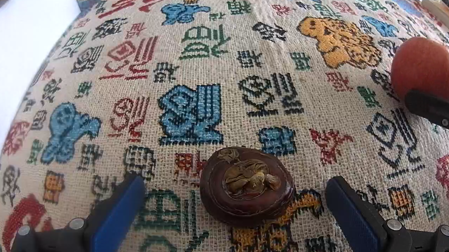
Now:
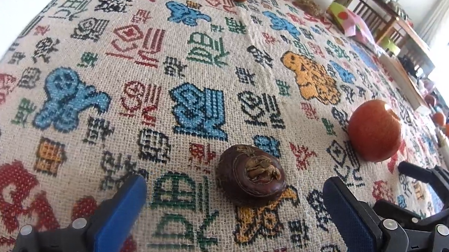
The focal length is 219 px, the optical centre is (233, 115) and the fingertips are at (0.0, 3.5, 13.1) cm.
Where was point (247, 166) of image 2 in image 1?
[226, 177]
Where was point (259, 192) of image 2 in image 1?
[243, 211]
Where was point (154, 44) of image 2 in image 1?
[146, 54]
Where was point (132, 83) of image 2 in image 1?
[121, 100]
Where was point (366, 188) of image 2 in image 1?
[427, 171]
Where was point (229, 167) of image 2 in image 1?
[205, 180]
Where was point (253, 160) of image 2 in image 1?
[236, 167]
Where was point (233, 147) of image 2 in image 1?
[217, 153]
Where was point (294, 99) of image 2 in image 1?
[317, 72]
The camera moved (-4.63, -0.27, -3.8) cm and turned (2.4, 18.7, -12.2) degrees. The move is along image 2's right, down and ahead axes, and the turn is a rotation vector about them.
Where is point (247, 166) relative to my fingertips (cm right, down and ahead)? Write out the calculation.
Same point in image 1: (226, 177)
Lens distortion: small
With the camera's turn undone = (226, 177) rotated by (-2.4, -18.7, 12.2) degrees = (135, 181)
Disparity in x = 135 − 247 = -112 px
Pixels from centre = 135 − 233 = -98 px
Depth = (focal length × move right − pixels from centre × move ahead) ÷ disparity = (219 × (-4.63) − (-98) × (-3.8)) ÷ (-112) = (-1013.97 − 372.4) ÷ (-112) = -1386.37 ÷ (-112) = 12.4 cm
Right of the camera = (x − centre x) × depth ÷ focal length = (247 − 233) × 12.4 ÷ 219 = 0.8 cm
Down from the camera = (y − centre y) × depth ÷ focal length = (166 − 115) × 12.4 ÷ 219 = 2.9 cm
From the fingertips = (right, down, depth) − fingertips = (0.8, 2.9, 12.4) − (0.0, 3.5, 13.1) = (0.8, -0.6, -0.7) cm
Between the fingers? yes
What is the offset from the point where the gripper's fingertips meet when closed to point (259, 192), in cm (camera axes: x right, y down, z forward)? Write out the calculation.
Same point in image 1: (243, 211)
Lens distortion: small
With the camera's turn undone = (243, 211) rotated by (-2.4, -18.7, 12.2) degrees = (146, 220)
Disparity in x = 146 − 259 = -113 px
Pixels from centre = 146 − 233 = -87 px
Depth = (focal length × move right − pixels from centre × move ahead) ÷ disparity = (219 × (-4.63) − (-87) × (-3.8)) ÷ (-113) = (-1013.97 − 330.6) ÷ (-113) = -1344.57 ÷ (-113) = 11.9 cm
Right of the camera ≈ 1.5 cm
Down from the camera ≈ 4.4 cm
From the fingertips = (right, down, depth) − fingertips = (1.5, 4.4, 11.9) − (0.0, 3.5, 13.1) = (1.5, 0.9, -1.2) cm
Between the fingers? yes
